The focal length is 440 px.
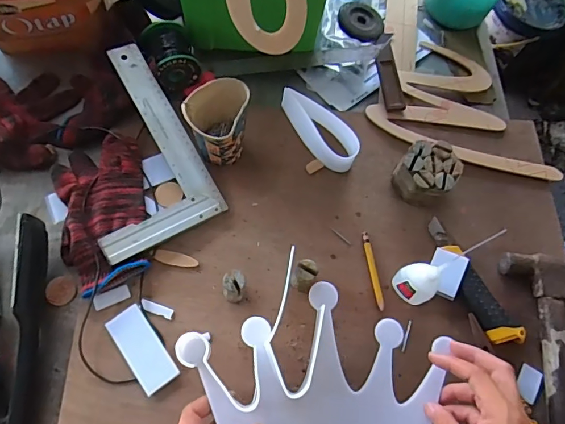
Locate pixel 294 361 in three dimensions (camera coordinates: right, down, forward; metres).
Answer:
(0.014, 0.165, 0.483)

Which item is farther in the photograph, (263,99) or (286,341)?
(263,99)

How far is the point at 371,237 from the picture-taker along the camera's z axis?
1.799 ft

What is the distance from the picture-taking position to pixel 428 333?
50.5 centimetres

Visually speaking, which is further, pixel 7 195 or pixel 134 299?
pixel 7 195

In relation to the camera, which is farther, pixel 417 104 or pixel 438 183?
pixel 417 104

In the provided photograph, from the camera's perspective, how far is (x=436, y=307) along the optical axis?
0.514m

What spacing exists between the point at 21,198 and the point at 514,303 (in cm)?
61.9

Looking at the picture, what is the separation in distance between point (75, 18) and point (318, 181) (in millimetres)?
395

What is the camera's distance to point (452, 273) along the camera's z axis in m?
0.518

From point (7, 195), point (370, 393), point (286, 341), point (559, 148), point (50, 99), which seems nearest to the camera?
point (370, 393)

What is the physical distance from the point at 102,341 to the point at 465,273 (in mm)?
421

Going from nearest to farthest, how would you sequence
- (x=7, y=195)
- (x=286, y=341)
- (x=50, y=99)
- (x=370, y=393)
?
1. (x=370, y=393)
2. (x=286, y=341)
3. (x=7, y=195)
4. (x=50, y=99)

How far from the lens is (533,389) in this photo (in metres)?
0.488

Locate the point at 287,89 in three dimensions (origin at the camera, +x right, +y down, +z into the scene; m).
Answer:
(0.007, -0.162, 0.578)

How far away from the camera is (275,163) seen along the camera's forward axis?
577 mm

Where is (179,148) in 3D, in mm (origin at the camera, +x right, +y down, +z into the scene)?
(-129, -80, 547)

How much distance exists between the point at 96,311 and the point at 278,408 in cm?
22.4

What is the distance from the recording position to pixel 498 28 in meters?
1.278

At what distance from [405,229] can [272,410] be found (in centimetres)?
27.0

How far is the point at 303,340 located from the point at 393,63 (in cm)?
40.8

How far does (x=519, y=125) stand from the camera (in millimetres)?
623

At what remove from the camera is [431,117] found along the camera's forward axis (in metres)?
0.621
